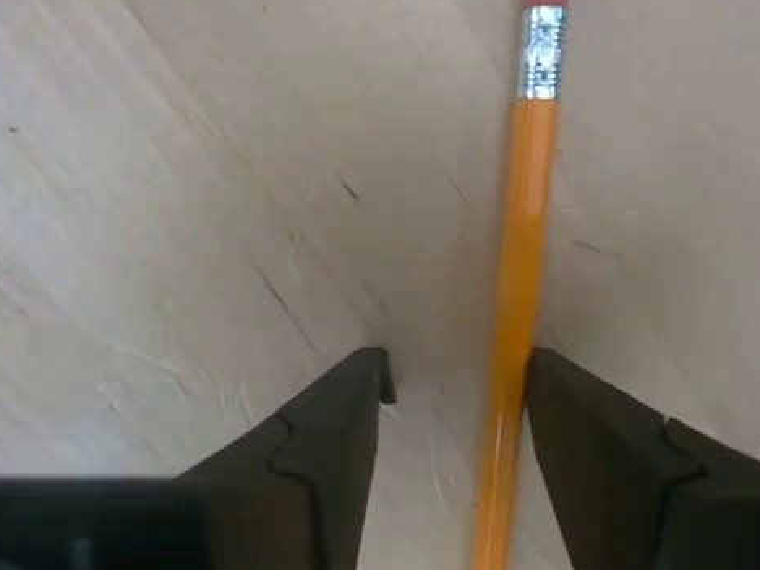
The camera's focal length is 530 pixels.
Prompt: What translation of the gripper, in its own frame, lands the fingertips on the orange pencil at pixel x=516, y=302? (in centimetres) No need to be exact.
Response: right by 1 cm, up by 2 cm, back by 2 cm

